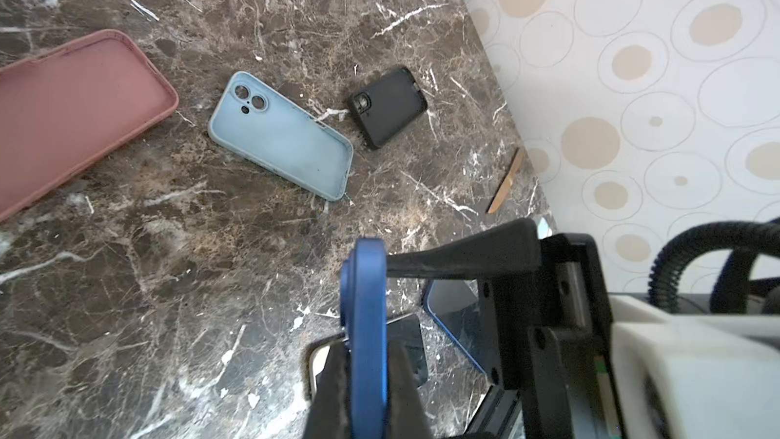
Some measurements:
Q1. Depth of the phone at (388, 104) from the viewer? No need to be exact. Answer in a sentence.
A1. The phone at (388, 104) has a depth from the camera of 46 centimeters.

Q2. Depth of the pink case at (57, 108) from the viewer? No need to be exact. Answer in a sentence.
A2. The pink case at (57, 108) has a depth from the camera of 23 centimeters.

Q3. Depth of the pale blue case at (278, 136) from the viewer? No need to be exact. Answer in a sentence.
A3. The pale blue case at (278, 136) has a depth from the camera of 34 centimeters.

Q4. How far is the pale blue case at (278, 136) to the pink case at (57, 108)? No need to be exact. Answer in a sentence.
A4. Measured point to point, the pale blue case at (278, 136) and the pink case at (57, 108) are 17 centimeters apart.

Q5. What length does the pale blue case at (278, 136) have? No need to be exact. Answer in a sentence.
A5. The longest side of the pale blue case at (278, 136) is approximately 15 centimeters.

